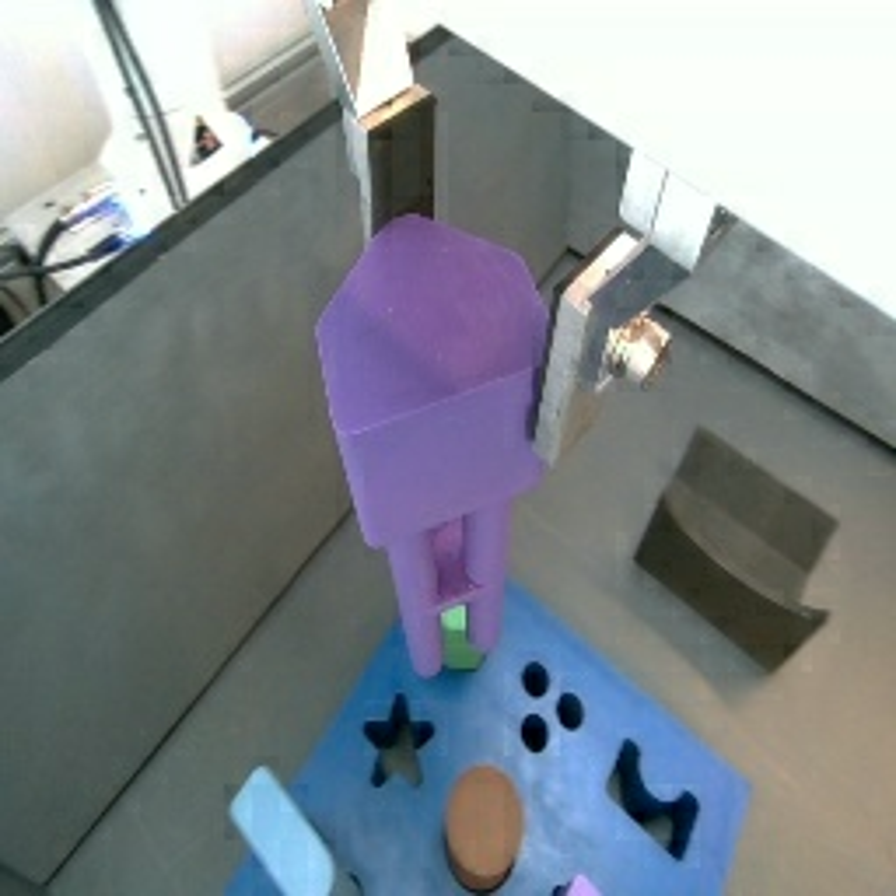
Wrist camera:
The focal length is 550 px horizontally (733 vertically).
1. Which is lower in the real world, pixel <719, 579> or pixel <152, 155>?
pixel <719, 579>
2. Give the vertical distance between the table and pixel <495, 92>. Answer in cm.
~12.2 cm
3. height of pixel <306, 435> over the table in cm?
~5.2 cm
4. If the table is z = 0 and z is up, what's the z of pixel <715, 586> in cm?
~3.7 cm
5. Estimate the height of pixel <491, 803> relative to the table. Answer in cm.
~10.0 cm
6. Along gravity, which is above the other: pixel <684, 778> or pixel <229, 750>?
pixel <684, 778>
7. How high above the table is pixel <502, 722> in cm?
~5.0 cm
